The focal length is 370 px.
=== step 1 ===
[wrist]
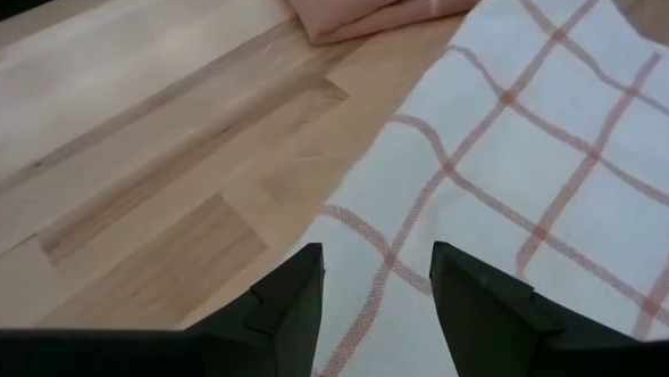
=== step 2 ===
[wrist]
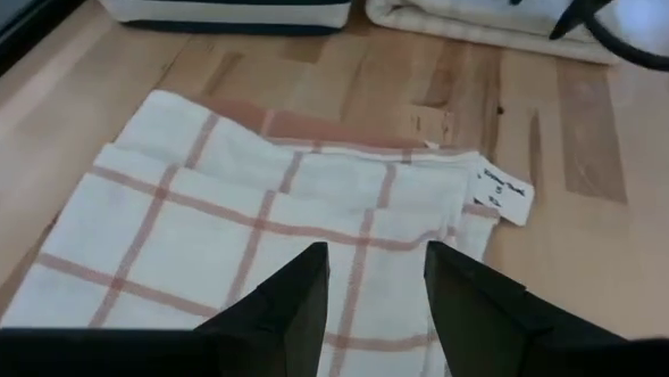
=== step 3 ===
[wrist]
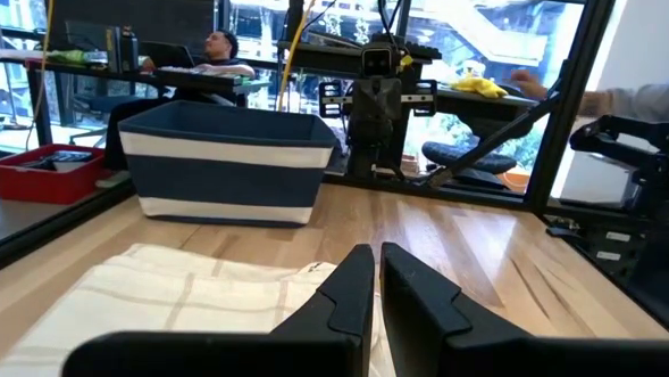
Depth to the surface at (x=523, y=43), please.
3233 mm.
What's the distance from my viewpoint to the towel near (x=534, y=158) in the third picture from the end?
214 mm.
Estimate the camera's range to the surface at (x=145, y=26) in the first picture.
266 mm.
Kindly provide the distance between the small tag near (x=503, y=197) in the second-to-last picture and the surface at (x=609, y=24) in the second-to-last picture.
234 mm.
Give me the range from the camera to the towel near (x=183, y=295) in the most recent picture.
343 mm.
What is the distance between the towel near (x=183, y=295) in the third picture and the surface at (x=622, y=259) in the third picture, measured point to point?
894 mm.
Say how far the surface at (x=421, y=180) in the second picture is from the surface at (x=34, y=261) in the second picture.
268 mm.
